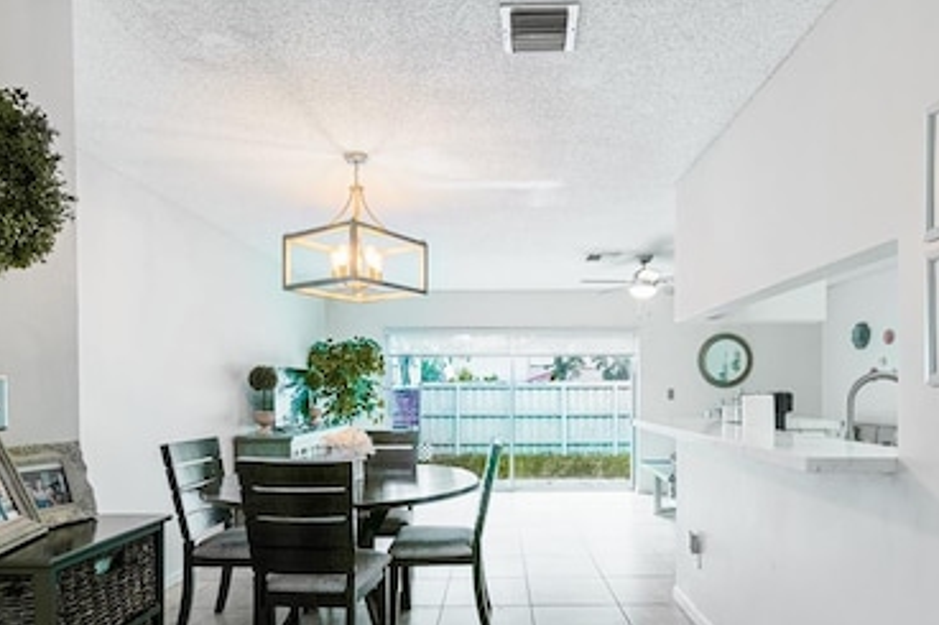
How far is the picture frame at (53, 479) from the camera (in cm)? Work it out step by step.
Opposite edges: (42, 443), (65, 525)
Actual span ~ 19.9 cm
Span in the image = sqrt((65 - 42)**2 + (525 - 443)**2) = 85 px
Focal length ~ 700 px
Depth = focal length * actual span / span in the image = 700 * 19.9 / 85 = 163.9 cm
